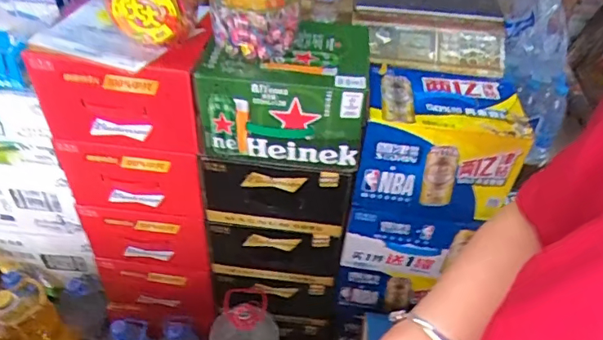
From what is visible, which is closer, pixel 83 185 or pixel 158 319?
pixel 83 185

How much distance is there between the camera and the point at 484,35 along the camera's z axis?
0.966 m

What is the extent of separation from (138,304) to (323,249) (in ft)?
1.738

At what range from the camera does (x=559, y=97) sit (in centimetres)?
125.0

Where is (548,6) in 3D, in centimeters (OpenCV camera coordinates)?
(56.7, -37.4, 115.4)

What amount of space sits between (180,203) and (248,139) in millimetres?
249

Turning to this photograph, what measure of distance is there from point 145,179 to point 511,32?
3.067 ft

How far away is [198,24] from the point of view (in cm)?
88.6

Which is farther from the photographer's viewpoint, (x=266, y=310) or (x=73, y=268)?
(x=73, y=268)

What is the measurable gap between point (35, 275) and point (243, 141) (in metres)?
0.848

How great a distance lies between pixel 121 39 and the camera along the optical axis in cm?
85.0

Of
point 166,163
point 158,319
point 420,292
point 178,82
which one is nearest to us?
point 178,82

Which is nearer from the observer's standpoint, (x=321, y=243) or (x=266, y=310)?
(x=321, y=243)

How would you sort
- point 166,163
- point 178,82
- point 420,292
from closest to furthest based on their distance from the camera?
point 178,82 < point 166,163 < point 420,292

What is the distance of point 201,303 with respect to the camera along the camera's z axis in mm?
1221

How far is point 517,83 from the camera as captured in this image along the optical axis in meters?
1.197

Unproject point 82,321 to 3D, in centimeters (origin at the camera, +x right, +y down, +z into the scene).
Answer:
(-56.1, 38.7, 128.5)

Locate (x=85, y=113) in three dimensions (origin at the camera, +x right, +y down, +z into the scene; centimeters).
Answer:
(-38.1, -10.0, 88.7)

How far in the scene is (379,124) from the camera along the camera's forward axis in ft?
2.672

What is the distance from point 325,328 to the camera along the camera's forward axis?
124.6 centimetres

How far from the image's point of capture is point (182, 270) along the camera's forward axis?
114.7 centimetres

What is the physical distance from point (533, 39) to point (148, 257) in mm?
1010

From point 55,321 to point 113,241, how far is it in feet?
0.997
